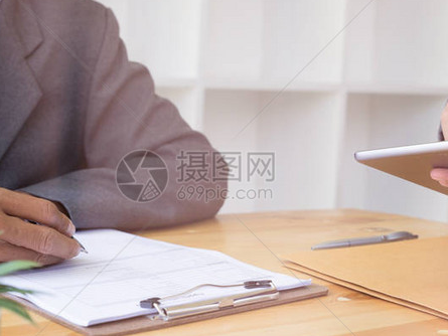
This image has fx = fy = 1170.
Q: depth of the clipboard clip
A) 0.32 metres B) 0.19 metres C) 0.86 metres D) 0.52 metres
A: C
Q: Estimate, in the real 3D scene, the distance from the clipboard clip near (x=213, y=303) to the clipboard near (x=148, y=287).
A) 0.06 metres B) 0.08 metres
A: A
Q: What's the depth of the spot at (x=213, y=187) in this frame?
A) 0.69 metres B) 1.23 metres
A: B
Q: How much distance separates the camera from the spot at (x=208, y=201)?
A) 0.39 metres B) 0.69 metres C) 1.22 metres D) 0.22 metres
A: C
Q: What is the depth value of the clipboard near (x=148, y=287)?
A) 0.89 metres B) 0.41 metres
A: A
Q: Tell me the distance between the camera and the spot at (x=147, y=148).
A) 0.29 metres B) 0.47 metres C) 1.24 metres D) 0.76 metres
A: C
